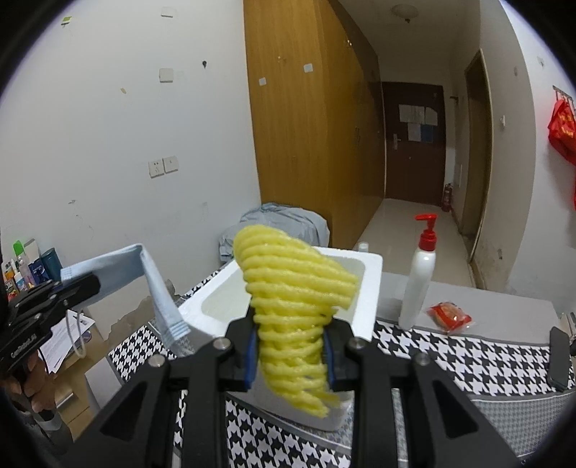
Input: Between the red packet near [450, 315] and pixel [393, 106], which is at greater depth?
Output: pixel [393, 106]
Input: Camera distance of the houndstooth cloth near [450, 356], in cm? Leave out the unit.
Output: 25.0
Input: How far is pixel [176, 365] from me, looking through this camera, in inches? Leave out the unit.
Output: 2.6
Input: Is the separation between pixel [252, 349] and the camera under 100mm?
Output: Yes.
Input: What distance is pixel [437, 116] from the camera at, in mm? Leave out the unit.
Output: 2418
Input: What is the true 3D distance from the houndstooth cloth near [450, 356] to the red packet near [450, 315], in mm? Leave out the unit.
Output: 80
